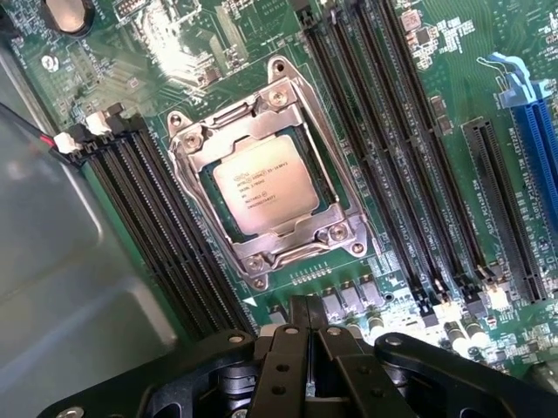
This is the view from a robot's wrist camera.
How far back from the lens is the cpu @ (266,185) in centimeters?
Answer: 16
In this picture, how far from the camera is the point at (355,377) in centimeters?
Answer: 8
Can you tell how far the point at (538,185) is from the camera in centimeters?
Answer: 15
So is the point at (377,353) further from the camera than 14cm, would you say? Reply YES or NO.
Answer: NO.
Range to the point at (279,198) in centimeters?
Answer: 17
